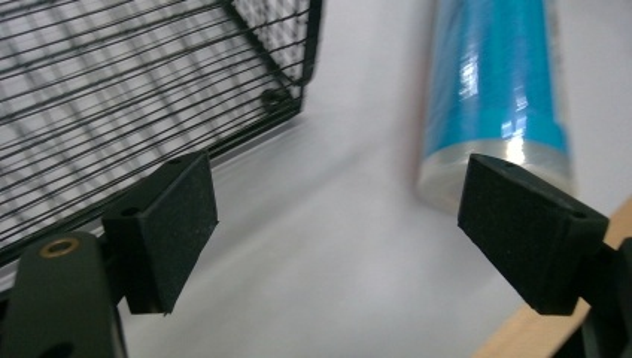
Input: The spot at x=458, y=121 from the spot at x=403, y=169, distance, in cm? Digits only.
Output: 4.5
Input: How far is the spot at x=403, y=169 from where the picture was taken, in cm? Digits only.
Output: 17.8
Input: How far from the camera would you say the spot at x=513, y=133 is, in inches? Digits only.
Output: 5.0
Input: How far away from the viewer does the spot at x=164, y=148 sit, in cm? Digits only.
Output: 16.5
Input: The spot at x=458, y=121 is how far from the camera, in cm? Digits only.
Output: 14.0
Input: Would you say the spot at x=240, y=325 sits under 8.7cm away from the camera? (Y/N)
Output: N
